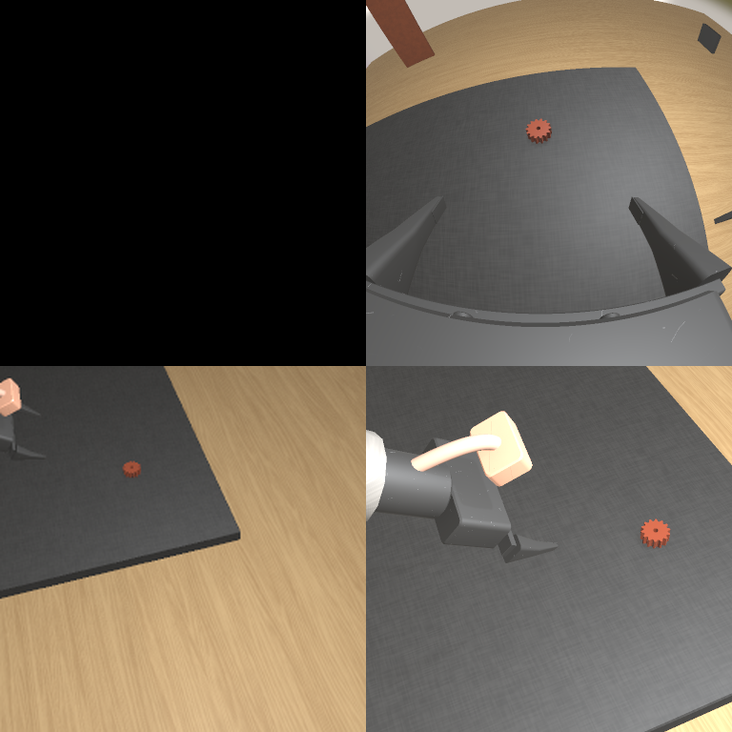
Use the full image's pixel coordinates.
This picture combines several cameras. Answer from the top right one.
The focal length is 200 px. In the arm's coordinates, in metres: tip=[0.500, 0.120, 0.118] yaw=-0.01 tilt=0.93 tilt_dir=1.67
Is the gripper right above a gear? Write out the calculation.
Gear: at (539, 131)
Spot straight below the gripper: (555, 240)
Gap right in the image ≈ -0.019 m
Gap up in the image ≈ 0.161 m
Image right, in the arm's axes = (cos(yaw), sin(yaw)) = (cos(-0.01), sin(-0.01)) = (1.000, -0.010)
Image up, in the arm's axes = (-sin(yaw), cos(yaw)) = (0.010, 1.000)
Move = gap right × image right + gap up × image up = -0.019 × (1.000, -0.010) + 0.161 × (0.010, 1.000) = (-0.017, 0.161) m
Goal = tip + move = (0.500, 0.120) + (-0.017, 0.161) = (0.483, 0.281) m
Length of the move = √((-0.017)² + 0.161²) = 0.162 m
Lined up (within 0.02 m)? 0.162 ≥ 0.02, so no
